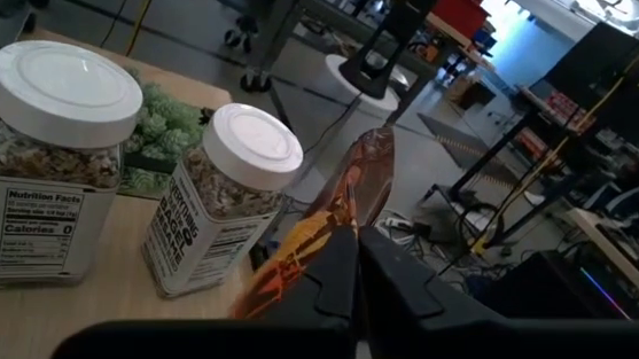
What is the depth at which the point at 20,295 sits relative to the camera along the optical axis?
0.168 metres

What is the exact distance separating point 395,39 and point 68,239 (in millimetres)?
1778

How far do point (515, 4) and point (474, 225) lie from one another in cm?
359.6

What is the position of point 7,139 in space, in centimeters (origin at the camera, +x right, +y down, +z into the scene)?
(-9.9, -1.3, 11.7)

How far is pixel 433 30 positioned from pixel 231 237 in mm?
2657

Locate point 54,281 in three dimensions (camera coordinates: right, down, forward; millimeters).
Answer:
(-123, 47, 172)

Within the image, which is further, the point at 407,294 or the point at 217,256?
the point at 217,256

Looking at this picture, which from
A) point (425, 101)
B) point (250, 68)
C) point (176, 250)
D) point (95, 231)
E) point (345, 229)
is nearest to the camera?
point (345, 229)

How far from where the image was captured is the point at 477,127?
4.740m

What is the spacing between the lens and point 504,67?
184.76 inches

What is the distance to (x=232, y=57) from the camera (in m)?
2.553

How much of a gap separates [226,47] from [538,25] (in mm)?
3828

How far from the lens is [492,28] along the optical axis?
4.772 m

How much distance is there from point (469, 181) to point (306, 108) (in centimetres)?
145.0

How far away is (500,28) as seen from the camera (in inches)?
184.61

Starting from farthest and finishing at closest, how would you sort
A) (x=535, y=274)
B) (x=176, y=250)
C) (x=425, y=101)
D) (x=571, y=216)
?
1. (x=425, y=101)
2. (x=571, y=216)
3. (x=535, y=274)
4. (x=176, y=250)

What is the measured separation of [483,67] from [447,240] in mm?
3410

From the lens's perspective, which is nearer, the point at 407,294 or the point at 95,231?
the point at 407,294

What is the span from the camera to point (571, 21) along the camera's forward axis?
4.275m

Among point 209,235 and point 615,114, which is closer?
point 209,235

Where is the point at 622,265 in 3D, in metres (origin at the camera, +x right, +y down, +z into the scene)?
(1.262, 0.359, 1.539)

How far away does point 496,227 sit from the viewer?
7.258 ft

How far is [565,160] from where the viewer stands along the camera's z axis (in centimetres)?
210.3
